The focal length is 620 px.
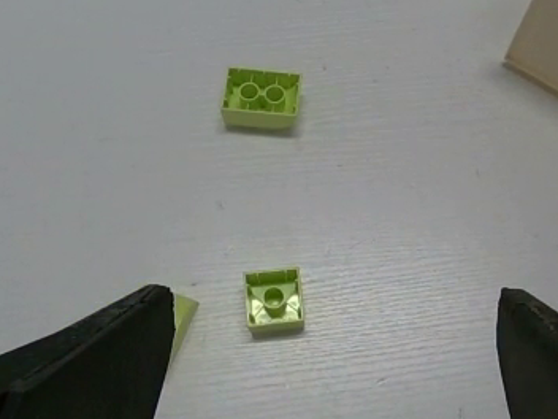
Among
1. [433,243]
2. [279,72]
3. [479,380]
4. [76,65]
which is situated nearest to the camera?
[479,380]

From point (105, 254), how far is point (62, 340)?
0.283m

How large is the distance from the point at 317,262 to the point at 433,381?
0.098m

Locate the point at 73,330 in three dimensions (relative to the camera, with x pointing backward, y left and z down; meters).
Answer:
(-0.116, 0.037, 0.022)

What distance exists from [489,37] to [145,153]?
0.820 feet

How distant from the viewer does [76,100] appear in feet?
1.399

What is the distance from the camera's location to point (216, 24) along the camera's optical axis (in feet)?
1.457

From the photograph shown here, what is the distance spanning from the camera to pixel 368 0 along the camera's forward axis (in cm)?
44.7

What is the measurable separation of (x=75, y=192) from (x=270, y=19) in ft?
0.578

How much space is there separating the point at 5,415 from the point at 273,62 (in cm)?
37.0

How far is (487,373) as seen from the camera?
34.7 centimetres

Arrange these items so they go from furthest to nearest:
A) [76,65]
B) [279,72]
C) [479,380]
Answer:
[76,65] > [279,72] > [479,380]

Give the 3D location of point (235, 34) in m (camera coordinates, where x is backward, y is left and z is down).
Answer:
(-0.441, 0.029, -0.121)

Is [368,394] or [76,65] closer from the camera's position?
[368,394]

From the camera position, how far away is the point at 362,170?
1.307 ft

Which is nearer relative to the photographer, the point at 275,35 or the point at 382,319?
the point at 382,319

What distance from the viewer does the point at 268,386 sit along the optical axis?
1.155ft

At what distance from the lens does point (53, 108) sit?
0.424m

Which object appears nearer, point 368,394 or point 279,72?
point 368,394

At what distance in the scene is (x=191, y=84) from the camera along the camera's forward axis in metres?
0.427

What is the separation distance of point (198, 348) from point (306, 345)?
6.2 centimetres

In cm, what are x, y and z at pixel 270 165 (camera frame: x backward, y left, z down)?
(-40.2, 0.5, -2.7)

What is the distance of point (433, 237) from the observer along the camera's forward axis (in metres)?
0.379
